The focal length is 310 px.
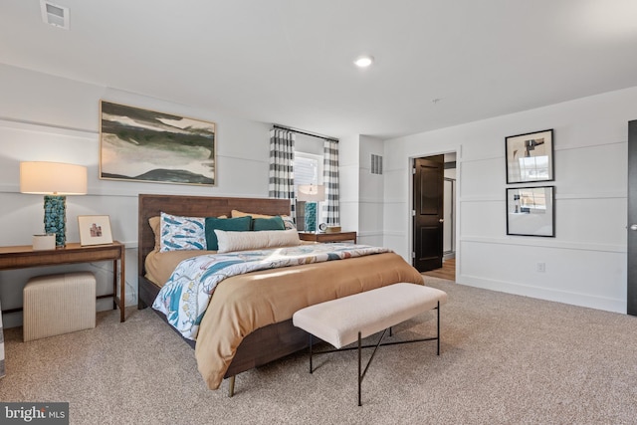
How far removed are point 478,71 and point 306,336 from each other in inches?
110

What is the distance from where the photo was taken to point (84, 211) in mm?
3209

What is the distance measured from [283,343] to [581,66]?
11.5 feet

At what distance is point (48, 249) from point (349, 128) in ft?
12.9

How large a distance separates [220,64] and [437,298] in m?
2.71

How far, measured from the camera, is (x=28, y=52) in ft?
8.54

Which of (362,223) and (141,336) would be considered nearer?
(141,336)

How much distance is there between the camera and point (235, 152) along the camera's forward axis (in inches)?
169

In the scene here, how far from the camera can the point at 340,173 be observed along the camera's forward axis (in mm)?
5484

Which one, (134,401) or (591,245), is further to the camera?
(591,245)

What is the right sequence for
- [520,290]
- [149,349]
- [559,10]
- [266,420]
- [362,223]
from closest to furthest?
[266,420] < [559,10] < [149,349] < [520,290] < [362,223]

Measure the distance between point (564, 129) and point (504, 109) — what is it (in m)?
0.71

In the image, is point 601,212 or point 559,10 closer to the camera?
point 559,10

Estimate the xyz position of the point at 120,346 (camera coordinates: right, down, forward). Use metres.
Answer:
(-1.56, 1.06, 2.44)

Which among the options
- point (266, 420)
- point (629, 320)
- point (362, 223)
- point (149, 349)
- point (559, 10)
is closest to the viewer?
point (266, 420)

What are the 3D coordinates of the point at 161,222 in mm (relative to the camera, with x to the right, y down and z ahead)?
(-1679, 107, 3299)

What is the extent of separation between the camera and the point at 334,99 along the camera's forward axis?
3.61 metres

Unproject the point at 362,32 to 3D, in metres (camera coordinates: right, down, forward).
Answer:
(0.33, -1.34, 2.29)

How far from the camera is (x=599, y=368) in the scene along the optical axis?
212 centimetres

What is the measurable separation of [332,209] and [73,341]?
12.5ft

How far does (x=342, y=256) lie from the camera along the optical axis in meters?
2.67

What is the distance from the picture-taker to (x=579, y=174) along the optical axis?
3.60 m

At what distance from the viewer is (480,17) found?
82.7 inches
